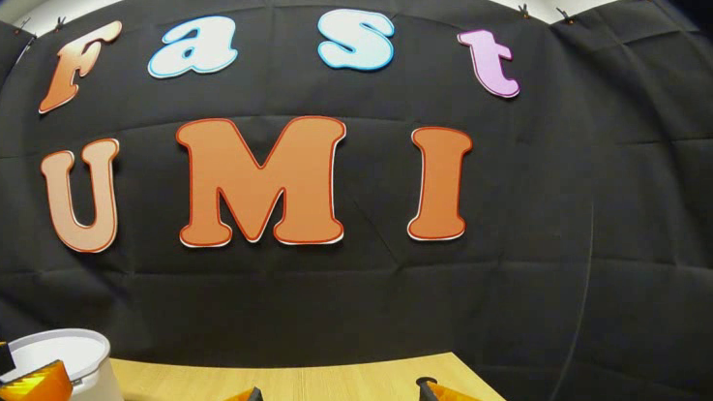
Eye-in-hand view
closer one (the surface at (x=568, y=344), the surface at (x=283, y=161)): The surface at (x=283, y=161).
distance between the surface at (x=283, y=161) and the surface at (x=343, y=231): 195 mm.
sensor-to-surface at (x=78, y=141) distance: 474 mm.
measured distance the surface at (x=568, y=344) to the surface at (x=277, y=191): 986 mm.
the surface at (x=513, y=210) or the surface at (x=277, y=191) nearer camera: The surface at (x=277, y=191).
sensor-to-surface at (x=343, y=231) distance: 614 mm.
